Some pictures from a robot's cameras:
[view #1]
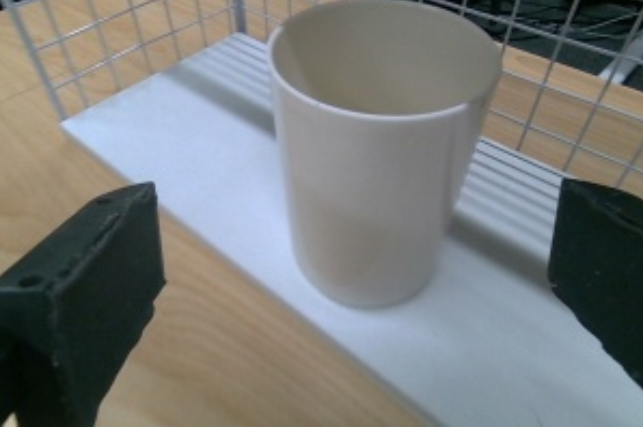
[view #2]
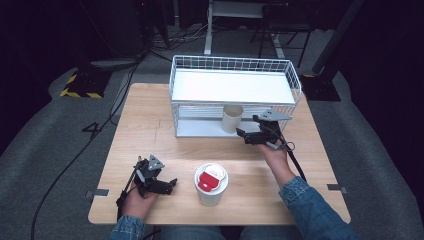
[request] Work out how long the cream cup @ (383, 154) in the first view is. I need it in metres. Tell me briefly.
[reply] About 0.113 metres.
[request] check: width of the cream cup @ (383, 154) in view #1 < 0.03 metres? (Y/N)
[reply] N
